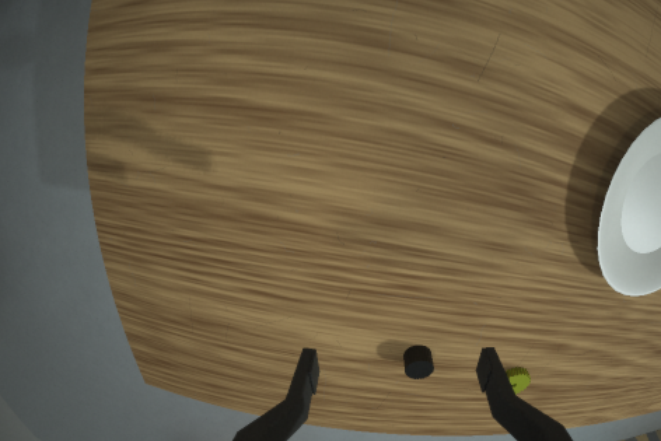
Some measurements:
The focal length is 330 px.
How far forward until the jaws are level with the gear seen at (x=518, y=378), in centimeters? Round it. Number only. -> 11
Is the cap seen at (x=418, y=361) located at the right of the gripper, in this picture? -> yes
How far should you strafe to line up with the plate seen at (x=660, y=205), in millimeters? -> right 251
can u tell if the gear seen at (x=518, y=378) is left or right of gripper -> right
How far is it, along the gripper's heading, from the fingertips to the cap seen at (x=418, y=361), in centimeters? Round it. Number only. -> 10
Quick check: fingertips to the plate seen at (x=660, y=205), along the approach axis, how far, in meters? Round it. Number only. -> 0.12
